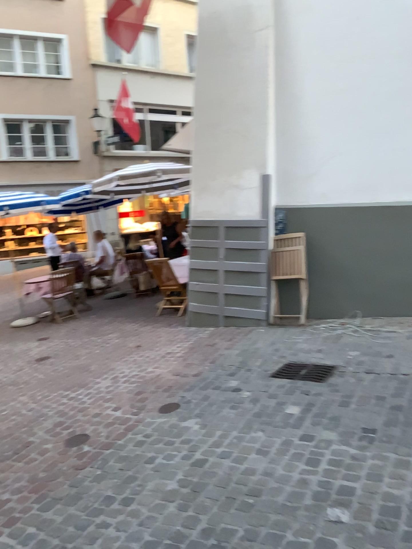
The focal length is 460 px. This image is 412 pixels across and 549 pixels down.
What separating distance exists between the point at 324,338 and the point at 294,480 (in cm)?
237

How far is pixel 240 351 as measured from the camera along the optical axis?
15.0 ft

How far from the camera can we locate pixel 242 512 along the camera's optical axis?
218 centimetres

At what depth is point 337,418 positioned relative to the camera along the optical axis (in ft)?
9.61

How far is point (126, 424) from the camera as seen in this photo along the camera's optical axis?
333cm

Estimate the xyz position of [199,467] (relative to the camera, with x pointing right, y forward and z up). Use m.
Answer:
(-0.03, 2.61, -1.13)

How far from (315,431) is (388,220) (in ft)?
9.04

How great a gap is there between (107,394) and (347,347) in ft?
7.26

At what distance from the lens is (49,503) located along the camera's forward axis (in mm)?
2504

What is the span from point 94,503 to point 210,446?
2.47 feet

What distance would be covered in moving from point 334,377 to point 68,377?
260 centimetres

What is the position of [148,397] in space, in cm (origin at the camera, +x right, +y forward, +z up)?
(-47, 380, -106)

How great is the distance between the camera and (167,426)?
3.19 meters

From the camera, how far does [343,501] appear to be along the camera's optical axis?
83.9 inches

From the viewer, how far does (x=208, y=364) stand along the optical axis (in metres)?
4.34

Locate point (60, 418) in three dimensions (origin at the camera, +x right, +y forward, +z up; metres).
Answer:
(-1.15, 3.64, -1.19)

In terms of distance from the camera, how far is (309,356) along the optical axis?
418cm
